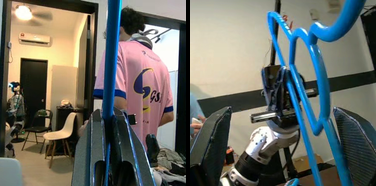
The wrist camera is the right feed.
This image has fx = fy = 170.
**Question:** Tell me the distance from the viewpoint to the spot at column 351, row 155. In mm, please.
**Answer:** The camera is 87 mm from the spot at column 351, row 155.

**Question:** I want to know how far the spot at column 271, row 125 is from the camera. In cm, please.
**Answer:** It's 28.7 cm away.

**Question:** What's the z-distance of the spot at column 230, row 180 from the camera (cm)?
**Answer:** The camera is 34.0 cm from the spot at column 230, row 180.

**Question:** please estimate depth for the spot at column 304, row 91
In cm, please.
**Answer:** Approximately 15.0 cm.

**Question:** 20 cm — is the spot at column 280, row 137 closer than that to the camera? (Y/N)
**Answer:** N

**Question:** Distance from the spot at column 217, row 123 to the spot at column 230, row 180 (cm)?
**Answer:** My estimate is 31.3 cm.

